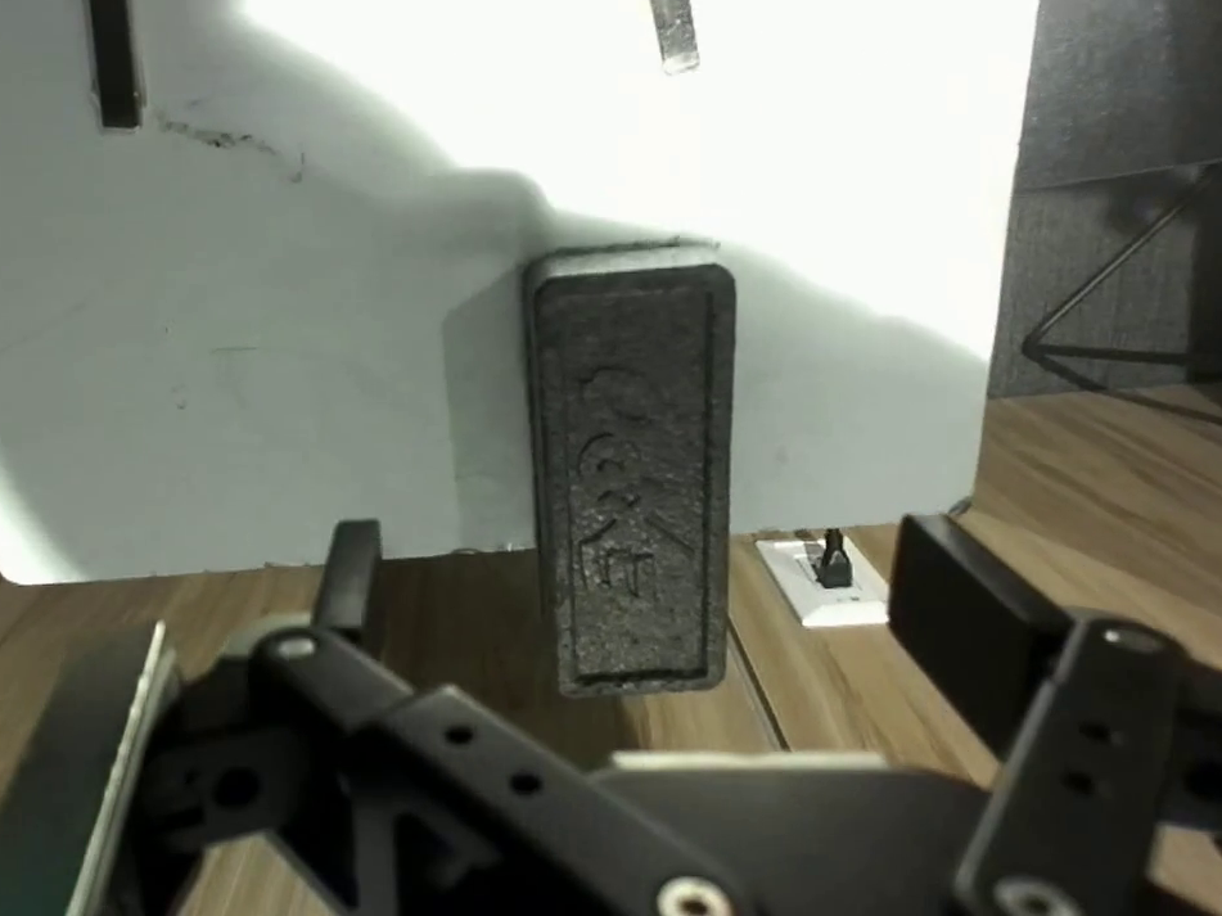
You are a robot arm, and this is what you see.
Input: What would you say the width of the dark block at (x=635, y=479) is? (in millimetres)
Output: 51 mm.
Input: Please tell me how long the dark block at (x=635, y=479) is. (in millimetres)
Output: 124 mm.
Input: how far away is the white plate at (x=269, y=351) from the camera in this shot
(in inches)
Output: 10.5 in.
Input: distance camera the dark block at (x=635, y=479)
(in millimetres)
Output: 247 mm.
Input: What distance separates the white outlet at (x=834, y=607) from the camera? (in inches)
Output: 30.0 in.
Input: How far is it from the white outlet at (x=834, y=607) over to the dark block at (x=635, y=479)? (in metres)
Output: 0.585 m.
